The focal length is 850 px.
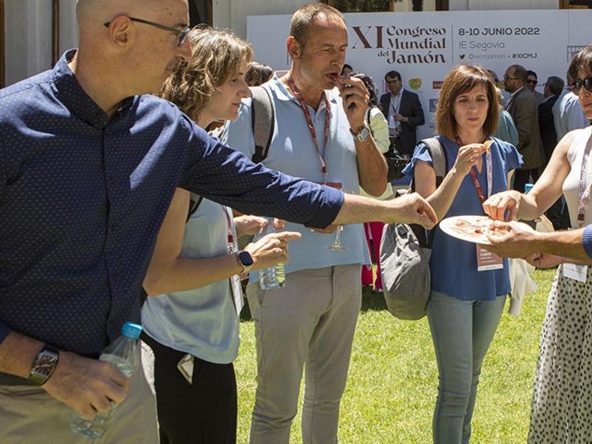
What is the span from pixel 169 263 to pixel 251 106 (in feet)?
3.67

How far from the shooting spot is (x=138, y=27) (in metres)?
2.28

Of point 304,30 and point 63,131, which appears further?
point 304,30

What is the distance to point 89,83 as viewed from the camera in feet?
7.54

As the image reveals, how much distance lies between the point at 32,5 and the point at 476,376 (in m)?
12.6

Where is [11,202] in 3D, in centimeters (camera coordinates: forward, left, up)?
(214, 70, 5)

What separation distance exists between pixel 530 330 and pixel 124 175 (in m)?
5.71

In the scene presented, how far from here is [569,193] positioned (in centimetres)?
407

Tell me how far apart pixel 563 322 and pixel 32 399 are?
8.48 ft

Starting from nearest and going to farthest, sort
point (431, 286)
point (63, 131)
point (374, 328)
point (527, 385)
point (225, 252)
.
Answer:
point (63, 131)
point (225, 252)
point (431, 286)
point (527, 385)
point (374, 328)

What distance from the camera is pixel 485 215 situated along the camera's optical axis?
4.43m

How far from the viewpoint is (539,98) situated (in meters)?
12.7

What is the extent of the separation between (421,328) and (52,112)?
569 centimetres

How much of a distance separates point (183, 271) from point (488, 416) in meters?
3.13

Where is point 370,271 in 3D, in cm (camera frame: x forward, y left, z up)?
(840, -73, -49)

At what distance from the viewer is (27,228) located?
2159 millimetres

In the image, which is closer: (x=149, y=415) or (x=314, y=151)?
(x=149, y=415)

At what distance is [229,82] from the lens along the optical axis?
3.57 meters

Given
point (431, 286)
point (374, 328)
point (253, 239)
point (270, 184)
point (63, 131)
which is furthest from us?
point (374, 328)

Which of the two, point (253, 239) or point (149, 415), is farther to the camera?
point (253, 239)

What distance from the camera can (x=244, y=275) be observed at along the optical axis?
3.48 metres

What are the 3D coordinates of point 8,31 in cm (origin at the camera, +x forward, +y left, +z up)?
(1504, 498, 332)

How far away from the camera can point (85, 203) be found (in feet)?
7.27
